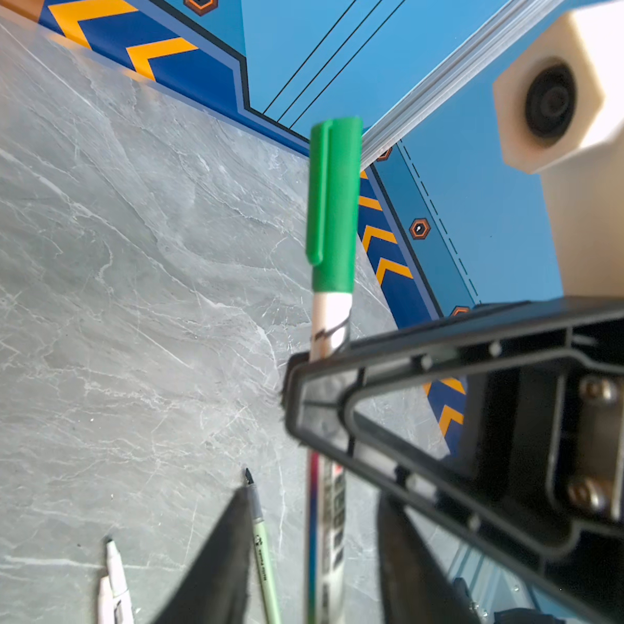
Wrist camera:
If I poke the white pen at column 114, row 562 on its right side, will it slide toward the centre of the photo?
no

Which object has less sideways clearance from the picture's left border, the lime-ended pen at column 266, row 577 or the white pen at column 114, row 562?
the white pen

Towing the white pen at column 114, row 562 and the green pen cap at column 335, row 137 away from the lens together, is the white pen at column 114, row 562 the trailing one?
no

If a depth image from this camera shows near things brighter, would the green pen cap at column 335, row 137 appear darker than the white pen at column 114, row 562?
no

Once the picture is rotated 180 degrees, which would have the smaller top-origin y pixel value, the green pen cap at column 335, row 137 or the lime-ended pen at column 266, row 577?
the lime-ended pen

